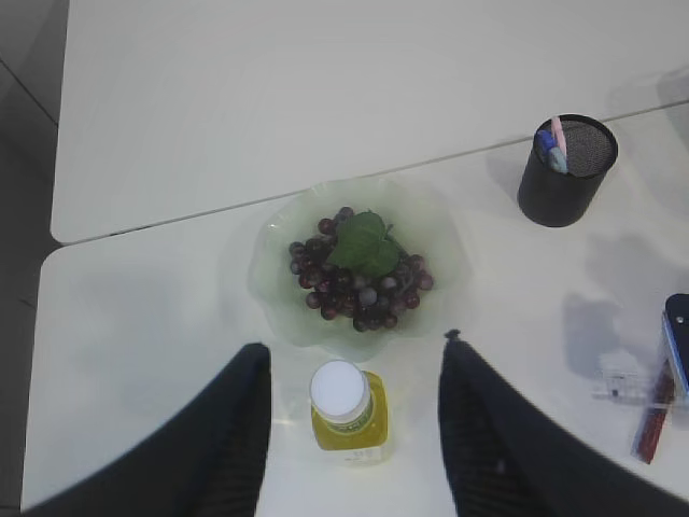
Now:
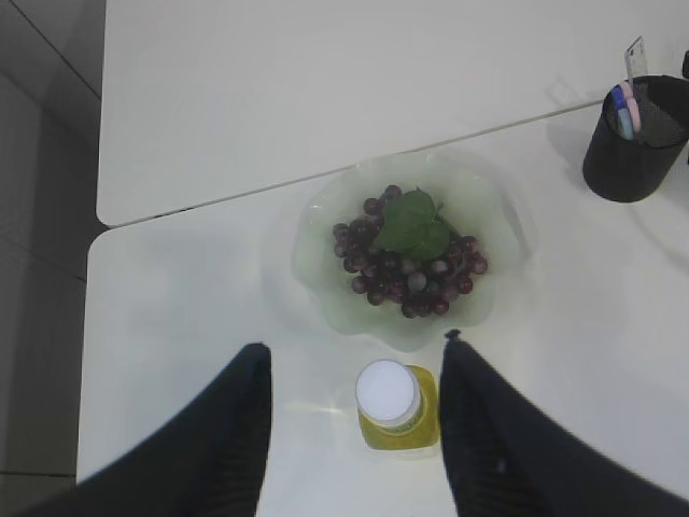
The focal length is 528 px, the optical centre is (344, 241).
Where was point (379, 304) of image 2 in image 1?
[332, 318]
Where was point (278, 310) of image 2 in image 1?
[234, 326]
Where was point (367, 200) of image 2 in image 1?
[322, 220]
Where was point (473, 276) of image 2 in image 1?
[419, 291]
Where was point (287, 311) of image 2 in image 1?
[243, 327]
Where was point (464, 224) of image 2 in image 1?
[412, 244]
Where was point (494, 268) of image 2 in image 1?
[439, 284]
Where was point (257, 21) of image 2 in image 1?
[218, 51]
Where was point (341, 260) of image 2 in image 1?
[296, 276]
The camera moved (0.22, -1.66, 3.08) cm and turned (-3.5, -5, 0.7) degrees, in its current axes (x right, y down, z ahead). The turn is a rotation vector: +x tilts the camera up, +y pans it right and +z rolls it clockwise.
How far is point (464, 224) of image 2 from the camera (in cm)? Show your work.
Same point in image 1: (412, 244)
Lens distortion: small
Without the rotation = (412, 244) rotated by (3.5, 5, -0.7) degrees = (459, 210)
Shift in y = 210 - 224 = -14 px
Pixels from centre = 210 - 241 = -31 px
Depth = (focal length * move down - pixels from centre * move ahead) / shift = (528 * (-1.66) - (-31) * 3.08) / (-14) = (-876.48 - (-95.48)) / (-14) = -781 / (-14) = 55.8 cm
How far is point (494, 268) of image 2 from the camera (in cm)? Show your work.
Same point in image 1: (439, 284)
Lens distortion: small
Without the rotation = (439, 284) rotated by (3.5, 5, -0.7) degrees = (487, 251)
Shift in y = 251 - 268 = -17 px
Pixels from centre = 251 - 241 = 10 px
Depth = (focal length * move down - pixels from centre * move ahead) / shift = (528 * (-1.66) - 10 * 3.08) / (-17) = (-876.48 - 30.8) / (-17) = -907.28 / (-17) = 53.4 cm
